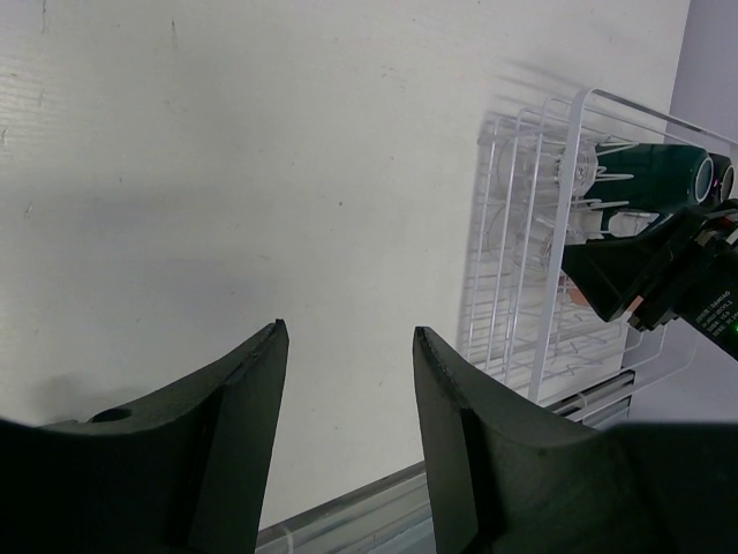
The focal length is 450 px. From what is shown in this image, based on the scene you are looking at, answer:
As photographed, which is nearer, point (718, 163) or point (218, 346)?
point (218, 346)

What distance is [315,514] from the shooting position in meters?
0.419

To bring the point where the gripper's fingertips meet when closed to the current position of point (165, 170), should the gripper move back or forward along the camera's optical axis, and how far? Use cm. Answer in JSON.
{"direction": "forward", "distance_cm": 13.3}

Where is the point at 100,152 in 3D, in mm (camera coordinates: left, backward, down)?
(155, -260, -74)

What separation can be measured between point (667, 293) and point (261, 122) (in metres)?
0.308

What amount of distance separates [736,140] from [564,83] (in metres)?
0.356

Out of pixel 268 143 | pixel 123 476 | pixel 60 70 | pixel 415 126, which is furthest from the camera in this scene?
pixel 415 126

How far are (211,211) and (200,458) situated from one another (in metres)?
0.254

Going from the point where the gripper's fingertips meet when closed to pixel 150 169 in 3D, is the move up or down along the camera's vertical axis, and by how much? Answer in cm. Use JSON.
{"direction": "up", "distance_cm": 8.6}

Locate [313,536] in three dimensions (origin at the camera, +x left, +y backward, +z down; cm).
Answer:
(5.1, -42.1, 24.1)

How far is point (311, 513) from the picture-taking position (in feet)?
1.370

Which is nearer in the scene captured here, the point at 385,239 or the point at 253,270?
the point at 253,270

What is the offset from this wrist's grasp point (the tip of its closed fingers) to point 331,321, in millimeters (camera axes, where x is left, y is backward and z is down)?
(25, -236, 18)

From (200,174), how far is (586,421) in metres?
0.713

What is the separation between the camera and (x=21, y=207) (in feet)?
0.797

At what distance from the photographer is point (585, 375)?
70.3cm

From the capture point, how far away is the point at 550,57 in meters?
0.490

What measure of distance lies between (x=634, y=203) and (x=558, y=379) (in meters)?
0.276

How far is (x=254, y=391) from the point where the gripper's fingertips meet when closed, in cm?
4.7

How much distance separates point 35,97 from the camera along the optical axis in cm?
23.7

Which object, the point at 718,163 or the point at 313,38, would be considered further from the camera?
the point at 718,163

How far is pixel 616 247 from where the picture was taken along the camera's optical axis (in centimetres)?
33.9

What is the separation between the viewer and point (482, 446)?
0.209ft

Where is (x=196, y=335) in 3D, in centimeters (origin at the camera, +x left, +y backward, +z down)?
(12.0, -31.7, 3.9)

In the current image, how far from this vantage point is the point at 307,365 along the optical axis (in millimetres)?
380

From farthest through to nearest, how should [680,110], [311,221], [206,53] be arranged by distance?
[680,110]
[311,221]
[206,53]

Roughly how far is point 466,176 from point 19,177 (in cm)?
35.8
